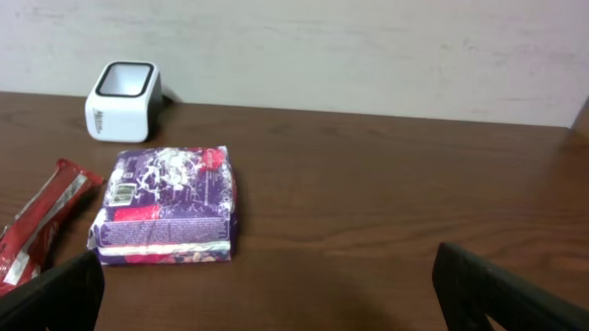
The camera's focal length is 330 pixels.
Query: Suppose the photo fades out column by column, beginning on the left. Is the white barcode scanner gone before the middle of the picture? Format: JSON
Result: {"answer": "yes"}
Query: Going by the picture, should the purple snack pack be shifted left or right to make it more off-centre? Format: JSON
Result: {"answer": "left"}
Query: Would shoving the purple snack pack rightward bring it closer to the middle of the picture? Format: JSON
Result: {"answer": "yes"}
